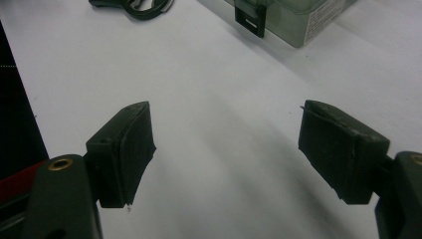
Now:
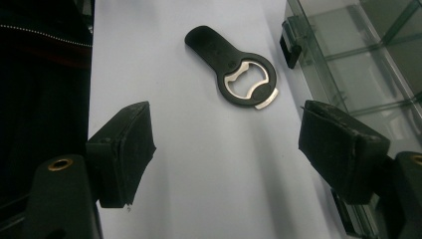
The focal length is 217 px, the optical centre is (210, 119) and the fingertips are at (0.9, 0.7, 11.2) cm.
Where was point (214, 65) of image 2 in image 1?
[117, 0]
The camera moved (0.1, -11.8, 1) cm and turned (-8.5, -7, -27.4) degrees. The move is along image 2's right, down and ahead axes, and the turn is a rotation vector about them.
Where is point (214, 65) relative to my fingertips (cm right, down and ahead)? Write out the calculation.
In image 1: (117, 0)
Lens distortion: small
Without the rotation = (117, 0) rotated by (8.5, 7, 27.4) degrees = (215, -68)
Disparity in y = -68 − 65 = -133 px
Pixels from centre = -68 − 119 = -187 px
Depth = (focal length × move down − pixels from centre × move ahead) / disparity = (217 × (-11.8) − (-187) × 1) / (-133) = (-2560.6 − (-187)) / (-133) = -2373.6 / (-133) = 17.8 cm
Right of the camera = (x − centre x) × depth / focal length = (214 − 210) × 17.8 / 217 = 0.3 cm
Down from the camera = (y − centre y) × depth / focal length = (65 − 119) × 17.8 / 217 = -4.4 cm
From the fingertips = (right, down, depth) − fingertips = (0.3, -4.4, 17.8) − (0.9, 0.7, 11.2) = (-0.6, -5.1, 6.6) cm
Is that point where the fingertips would close? no
